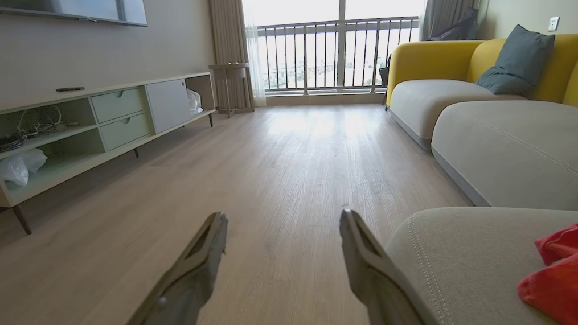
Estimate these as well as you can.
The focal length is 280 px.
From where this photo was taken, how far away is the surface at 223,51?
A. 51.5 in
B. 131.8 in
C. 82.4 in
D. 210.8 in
B. 131.8 in
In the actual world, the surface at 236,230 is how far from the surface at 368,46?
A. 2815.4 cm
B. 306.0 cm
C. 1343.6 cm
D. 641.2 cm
B. 306.0 cm
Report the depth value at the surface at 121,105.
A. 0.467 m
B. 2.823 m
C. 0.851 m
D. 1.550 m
D. 1.550 m
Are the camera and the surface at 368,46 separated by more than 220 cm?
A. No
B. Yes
B. Yes
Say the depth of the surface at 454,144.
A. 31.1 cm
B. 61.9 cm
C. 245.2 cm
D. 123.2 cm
D. 123.2 cm
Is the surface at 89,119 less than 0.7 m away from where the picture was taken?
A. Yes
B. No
B. No
